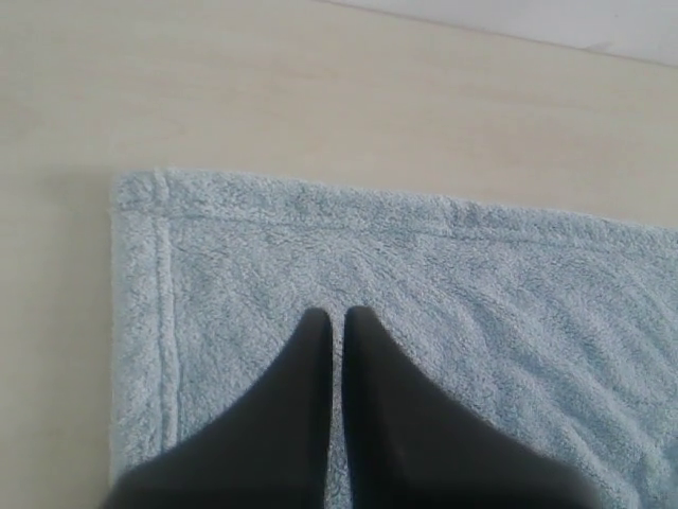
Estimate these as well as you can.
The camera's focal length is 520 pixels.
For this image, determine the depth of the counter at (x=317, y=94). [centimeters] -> 29.1 centimeters.
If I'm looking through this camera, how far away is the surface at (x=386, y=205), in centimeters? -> 26.8 centimeters.
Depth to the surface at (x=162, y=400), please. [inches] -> 7.8 inches.
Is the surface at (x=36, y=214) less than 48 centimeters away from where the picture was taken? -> Yes.
